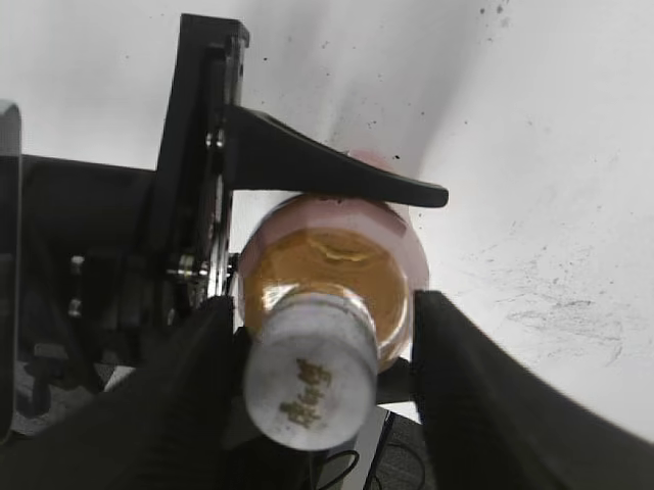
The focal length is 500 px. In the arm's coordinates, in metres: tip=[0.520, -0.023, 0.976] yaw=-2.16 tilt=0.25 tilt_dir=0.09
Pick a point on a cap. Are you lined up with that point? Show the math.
Cap: at (309, 384)
Going straight down, the gripper lands at: (324, 331)
Gap right in the picture ≈ 0.001 m
Gap up in the picture ≈ 0.003 m
Picture right, in the arm's axes = (cos(yaw), sin(yaw)) = (cos(-2.16), sin(-2.16)) = (-0.556, -0.831)
Picture up, in the arm's axes = (-sin(yaw), cos(yaw)) = (0.831, -0.556)
Move = gap right × picture right + gap up × picture up = 0.001 × (-0.556, -0.831) + 0.003 × (0.831, -0.556) = (0.002, -0.002) m
Target = tip + move = (0.520, -0.023) + (0.002, -0.002) = (0.522, -0.025) m
Distance to move = √(0.002² + (-0.002)²) = 0.003 m
Lined up (within 0.02 m)? 0.003 < 0.02, so yes
